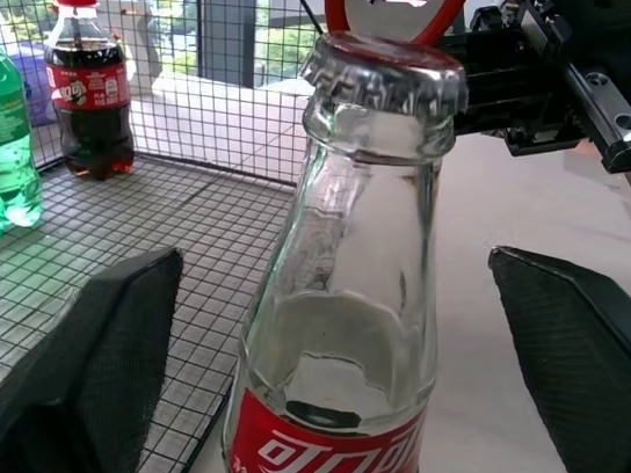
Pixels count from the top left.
what is distance of the crimped crown cap to the camera
A rough figure will do. Answer: 3in
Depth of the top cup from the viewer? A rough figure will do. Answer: No top cup in view, so I can't say.
What's the camera depth reading for the spot at <160, 325>? A rough figure will do. Answer: 3in
Distance of the spot at <220, 263> relative to the spot at <274, 269>? A rough figure will do. Answer: 8in
